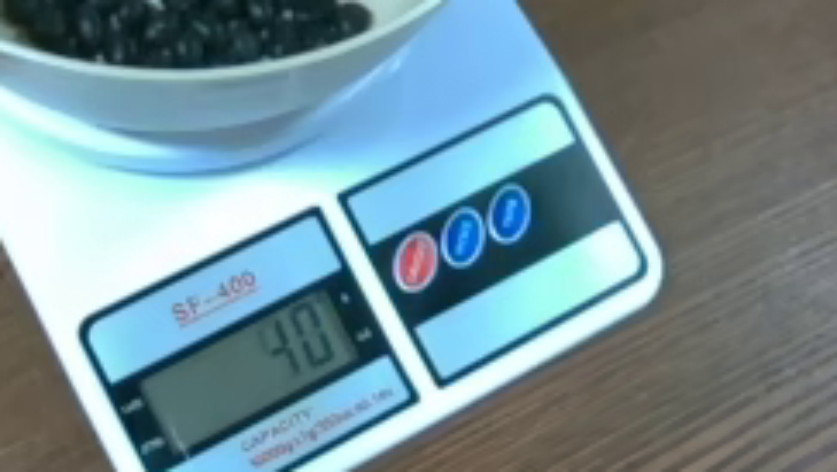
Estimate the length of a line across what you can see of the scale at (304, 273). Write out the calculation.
Real size ≈ 15.0 cm
Edges: (31, 295), (533, 29)
Size in pixels = √((533 − 31)² + (295 − 29)²) = 568 px
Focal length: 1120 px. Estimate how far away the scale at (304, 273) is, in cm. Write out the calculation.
Distance = focal length × real size ÷ size in pixels = 1120 × 15.0 ÷ 568 = 29.6 cm
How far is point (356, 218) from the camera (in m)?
0.284
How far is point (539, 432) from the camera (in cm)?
29.8
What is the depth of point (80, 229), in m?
0.274
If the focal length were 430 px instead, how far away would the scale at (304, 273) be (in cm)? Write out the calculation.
Distance = focal length × real size ÷ size in pixels = 430 × 15.0 ÷ 568 = 11.4 cm
